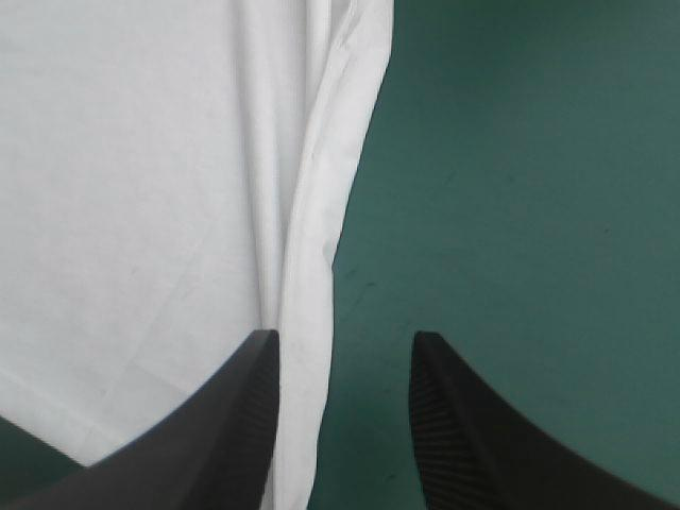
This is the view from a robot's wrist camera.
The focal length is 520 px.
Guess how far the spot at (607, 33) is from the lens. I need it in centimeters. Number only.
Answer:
34.6
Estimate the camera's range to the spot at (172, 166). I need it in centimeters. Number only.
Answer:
32.0
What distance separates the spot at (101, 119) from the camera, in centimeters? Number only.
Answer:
33.0
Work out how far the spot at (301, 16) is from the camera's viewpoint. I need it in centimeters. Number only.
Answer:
35.2
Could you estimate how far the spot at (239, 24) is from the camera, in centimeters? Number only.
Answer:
35.0
